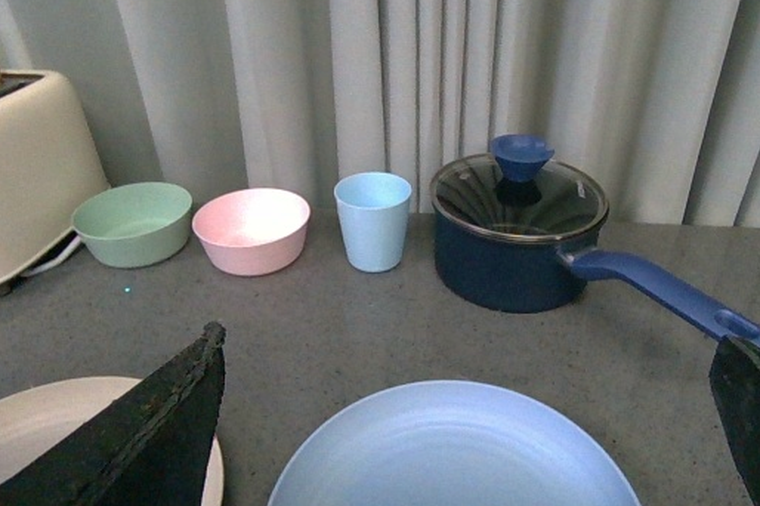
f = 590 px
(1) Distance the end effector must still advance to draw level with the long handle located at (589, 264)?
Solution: approx. 318 millimeters
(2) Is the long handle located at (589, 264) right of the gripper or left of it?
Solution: right
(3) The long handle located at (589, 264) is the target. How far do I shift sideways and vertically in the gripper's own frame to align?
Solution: right: 132 millimeters; down: 198 millimeters
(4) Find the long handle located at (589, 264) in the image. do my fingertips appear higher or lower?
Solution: lower
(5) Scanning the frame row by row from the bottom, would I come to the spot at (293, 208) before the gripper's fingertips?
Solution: no
